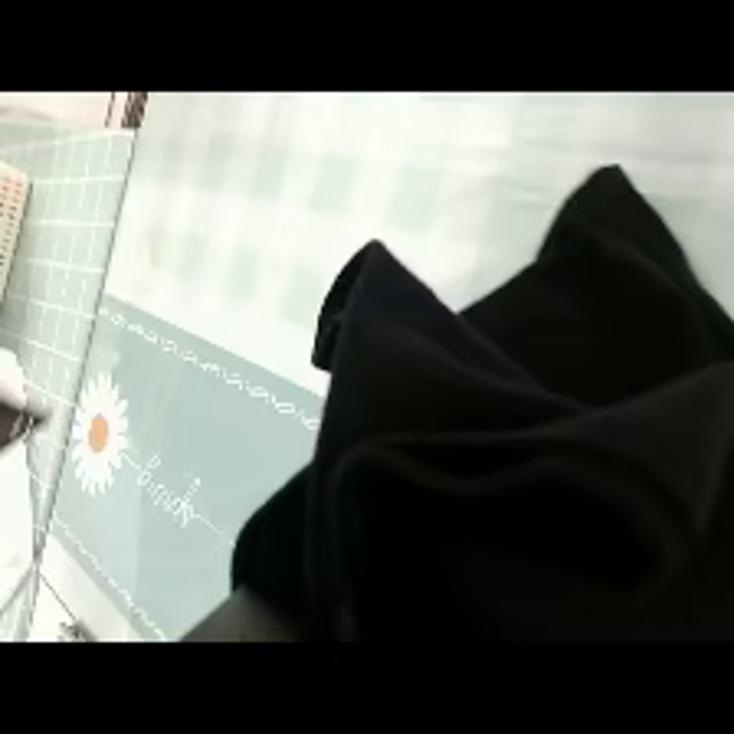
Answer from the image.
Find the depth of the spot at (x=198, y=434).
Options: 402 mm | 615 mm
615 mm

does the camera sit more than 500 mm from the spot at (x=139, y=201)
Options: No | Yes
Yes

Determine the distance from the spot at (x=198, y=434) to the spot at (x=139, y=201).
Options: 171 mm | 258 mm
258 mm

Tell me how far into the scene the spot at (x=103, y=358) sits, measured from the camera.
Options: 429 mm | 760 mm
760 mm

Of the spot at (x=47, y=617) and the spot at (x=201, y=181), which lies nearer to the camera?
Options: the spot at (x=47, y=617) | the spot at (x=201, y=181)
the spot at (x=201, y=181)

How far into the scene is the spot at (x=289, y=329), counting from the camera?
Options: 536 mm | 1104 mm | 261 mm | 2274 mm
536 mm

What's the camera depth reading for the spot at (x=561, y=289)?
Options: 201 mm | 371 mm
371 mm

